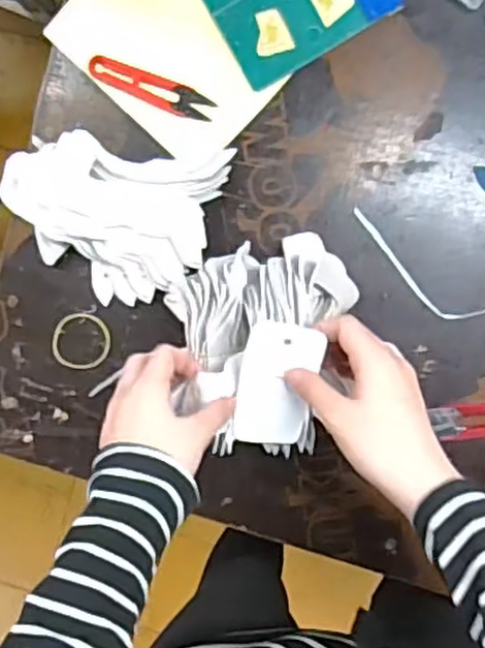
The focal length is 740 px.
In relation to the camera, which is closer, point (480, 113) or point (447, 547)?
point (447, 547)

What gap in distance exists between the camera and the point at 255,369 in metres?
0.517

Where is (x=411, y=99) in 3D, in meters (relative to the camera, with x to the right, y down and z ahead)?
(0.128, -0.169, 0.570)

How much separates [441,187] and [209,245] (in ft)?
0.603

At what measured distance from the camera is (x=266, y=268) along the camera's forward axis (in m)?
0.525

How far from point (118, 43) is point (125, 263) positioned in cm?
16.8

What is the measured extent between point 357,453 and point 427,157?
247 mm

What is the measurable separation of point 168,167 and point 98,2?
137mm

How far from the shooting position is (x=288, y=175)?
585 millimetres

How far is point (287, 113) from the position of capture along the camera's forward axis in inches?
22.83

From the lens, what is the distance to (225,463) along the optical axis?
601 millimetres

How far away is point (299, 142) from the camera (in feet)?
1.909

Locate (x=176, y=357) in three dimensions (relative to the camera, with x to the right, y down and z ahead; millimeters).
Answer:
(-46, 23, 520)

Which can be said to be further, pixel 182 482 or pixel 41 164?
pixel 41 164

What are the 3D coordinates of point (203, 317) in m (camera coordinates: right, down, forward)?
(-0.028, -0.004, 0.539)

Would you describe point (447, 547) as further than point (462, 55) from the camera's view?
No

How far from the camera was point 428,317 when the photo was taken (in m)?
0.577

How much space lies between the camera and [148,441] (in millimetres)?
456

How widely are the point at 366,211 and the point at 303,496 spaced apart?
0.234 metres

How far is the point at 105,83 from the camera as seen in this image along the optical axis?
0.588 meters

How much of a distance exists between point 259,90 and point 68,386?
27.9 centimetres
